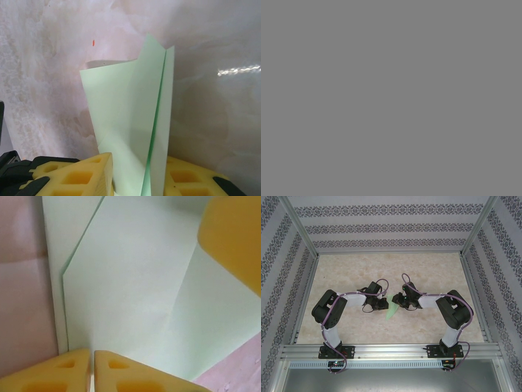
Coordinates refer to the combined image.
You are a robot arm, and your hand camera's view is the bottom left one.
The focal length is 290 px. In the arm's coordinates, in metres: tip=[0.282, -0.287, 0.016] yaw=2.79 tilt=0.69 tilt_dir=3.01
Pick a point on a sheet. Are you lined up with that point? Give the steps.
Sheet: pixel (139, 264)
Going straight down, the gripper lands at: (87, 359)
Offset right in the picture ≈ 0.023 m
Offset up in the picture ≈ 0.029 m
Picture right, in the arm's axes = (cos(yaw), sin(yaw)) = (cos(2.79), sin(2.79)) = (-0.939, 0.344)
Picture up, in the arm's axes = (-sin(yaw), cos(yaw)) = (-0.344, -0.939)
Move = offset right · picture right + offset up · picture up = 0.023 · (-0.939, 0.344) + 0.029 · (-0.344, -0.939) = (-0.032, -0.019) m
Target = tip + move = (0.282, -0.287) + (-0.032, -0.019) = (0.250, -0.306) m
Length of the move = √((-0.032)² + (-0.019)²) = 0.037 m
Lined up (within 0.02 m)? 0.037 ≥ 0.02, so no
